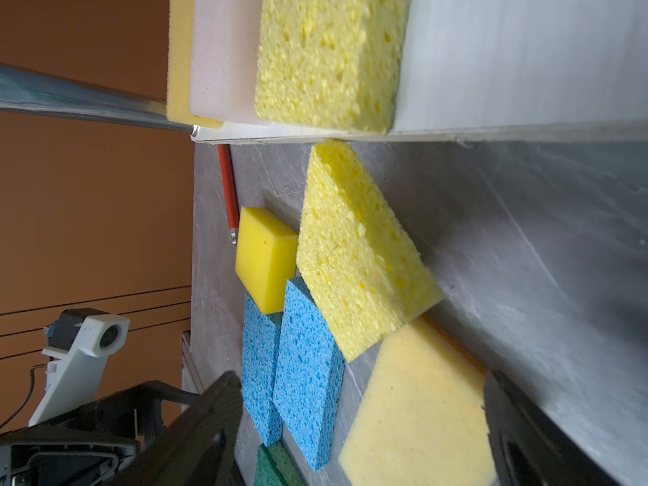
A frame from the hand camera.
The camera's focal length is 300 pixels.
**does the gripper need to shift left to line up with the plain yellow sponge at column 267, row 242
True or false?**
true

**The plain yellow sponge at column 267, row 242 — how far ahead of the fingertips along the approach axis (centimetres)? Round it. Number only.**
16

